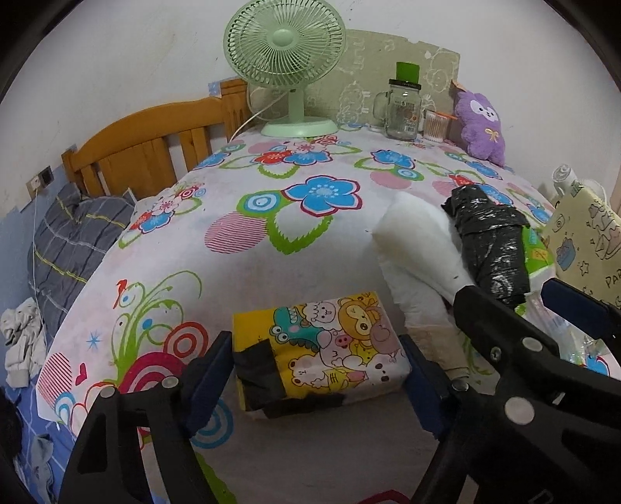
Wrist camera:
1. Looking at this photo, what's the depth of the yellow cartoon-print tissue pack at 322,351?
98 millimeters
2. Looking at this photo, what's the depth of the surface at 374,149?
374 millimeters
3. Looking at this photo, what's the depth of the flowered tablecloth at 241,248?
183 millimeters
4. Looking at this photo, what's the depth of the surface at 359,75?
451 millimeters
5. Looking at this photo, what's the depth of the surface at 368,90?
479 millimeters
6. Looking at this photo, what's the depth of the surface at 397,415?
95 millimeters
